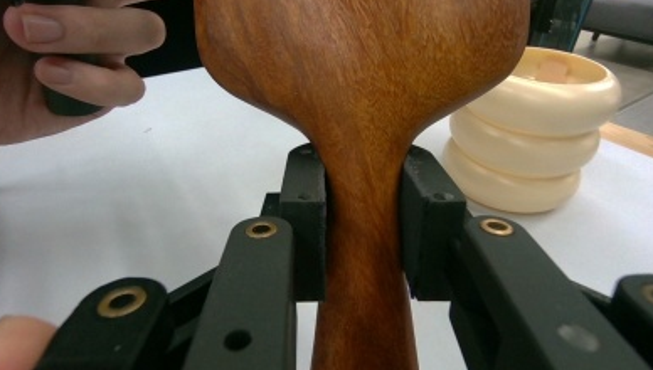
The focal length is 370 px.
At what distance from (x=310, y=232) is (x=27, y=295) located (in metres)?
0.223

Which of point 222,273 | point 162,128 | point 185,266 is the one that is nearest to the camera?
point 222,273

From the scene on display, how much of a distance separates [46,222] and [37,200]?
0.104ft

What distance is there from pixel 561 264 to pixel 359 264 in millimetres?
206

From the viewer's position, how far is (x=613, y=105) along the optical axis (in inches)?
8.88

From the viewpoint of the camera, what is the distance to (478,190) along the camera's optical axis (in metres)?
0.270

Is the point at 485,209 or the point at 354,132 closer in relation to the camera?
the point at 354,132

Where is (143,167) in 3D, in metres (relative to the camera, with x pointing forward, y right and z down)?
(0.318, -0.158, -0.015)

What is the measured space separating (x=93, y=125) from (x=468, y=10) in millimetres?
400

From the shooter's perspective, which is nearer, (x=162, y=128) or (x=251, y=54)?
(x=251, y=54)

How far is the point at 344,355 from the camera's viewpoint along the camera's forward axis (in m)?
0.087

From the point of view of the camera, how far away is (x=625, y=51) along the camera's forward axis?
309.7cm

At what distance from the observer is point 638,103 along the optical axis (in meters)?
2.219

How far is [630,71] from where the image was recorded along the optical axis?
268.4cm

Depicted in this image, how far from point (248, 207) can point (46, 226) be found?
14.0 centimetres

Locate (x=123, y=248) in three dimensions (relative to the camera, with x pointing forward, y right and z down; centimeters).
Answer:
(24.3, -13.4, 4.2)

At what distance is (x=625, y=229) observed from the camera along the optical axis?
25.9cm

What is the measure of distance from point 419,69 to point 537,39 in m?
1.635

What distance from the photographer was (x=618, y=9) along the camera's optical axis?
2645 millimetres

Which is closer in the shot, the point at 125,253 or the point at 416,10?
the point at 416,10

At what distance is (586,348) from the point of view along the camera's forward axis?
0.150ft

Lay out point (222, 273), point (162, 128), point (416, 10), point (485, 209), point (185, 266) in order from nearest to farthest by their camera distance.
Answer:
point (222, 273) < point (416, 10) < point (185, 266) < point (485, 209) < point (162, 128)

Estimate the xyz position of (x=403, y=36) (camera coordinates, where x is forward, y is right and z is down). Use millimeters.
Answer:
(84, 18, -35)
